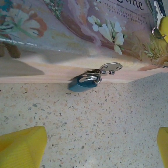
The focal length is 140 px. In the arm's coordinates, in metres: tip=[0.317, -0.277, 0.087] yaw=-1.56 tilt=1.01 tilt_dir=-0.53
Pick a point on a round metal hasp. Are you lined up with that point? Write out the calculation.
Round metal hasp: pixel (110, 67)
Where the gripper would land, going straight down: (58, 132)
Offset right in the picture ≈ 0.008 m
Offset up in the picture ≈ 0.052 m
Picture right, in the arm's axes = (cos(yaw), sin(yaw)) = (cos(-1.56), sin(-1.56)) = (0.011, -1.000)
Picture up, in the arm's axes = (-sin(yaw), cos(yaw)) = (1.000, 0.011)
Move = offset right × picture right + offset up × picture up = 0.008 × (0.011, -1.000) + 0.052 × (1.000, 0.011) = (0.052, -0.007) m
New position = tip + move = (0.317, -0.277) + (0.052, -0.007) = (0.369, -0.284) m
Length of the move = √(0.052² + (-0.007)²) = 0.052 m
Lined up (within 0.02 m)? 0.052 ≥ 0.02, so no
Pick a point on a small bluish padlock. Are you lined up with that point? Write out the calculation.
Small bluish padlock: pixel (80, 84)
Where the gripper would land, going straight down: (58, 132)
Offset right in the picture ≈ 0.002 m
Offset up in the picture ≈ 0.046 m
Picture right, in the arm's axes = (cos(yaw), sin(yaw)) = (cos(-1.56), sin(-1.56)) = (0.011, -1.000)
Picture up, in the arm's axes = (-sin(yaw), cos(yaw)) = (1.000, 0.011)
Move = offset right × picture right + offset up × picture up = 0.002 × (0.011, -1.000) + 0.046 × (1.000, 0.011) = (0.046, -0.001) m
New position = tip + move = (0.317, -0.277) + (0.046, -0.001) = (0.363, -0.278) m
Length of the move = √(0.046² + (-0.001)²) = 0.046 m
Lined up (within 0.02 m)? 0.046 ≥ 0.02, so no
